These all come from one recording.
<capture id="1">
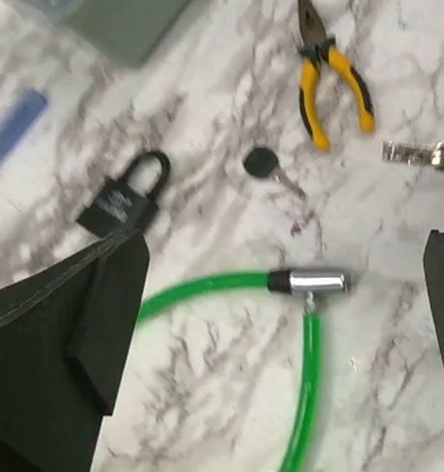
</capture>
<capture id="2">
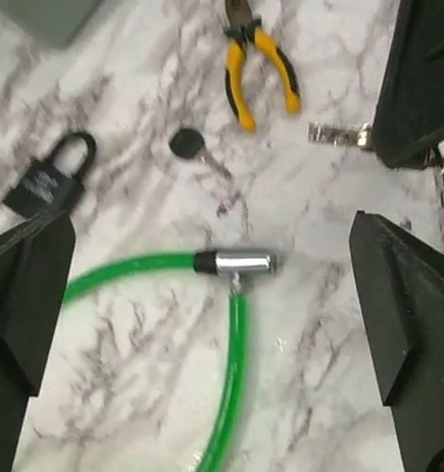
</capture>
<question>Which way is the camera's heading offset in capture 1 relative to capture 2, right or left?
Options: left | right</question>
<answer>left</answer>
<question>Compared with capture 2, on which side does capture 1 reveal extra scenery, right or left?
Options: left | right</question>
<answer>left</answer>
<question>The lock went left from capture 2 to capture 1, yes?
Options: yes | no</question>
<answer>no</answer>
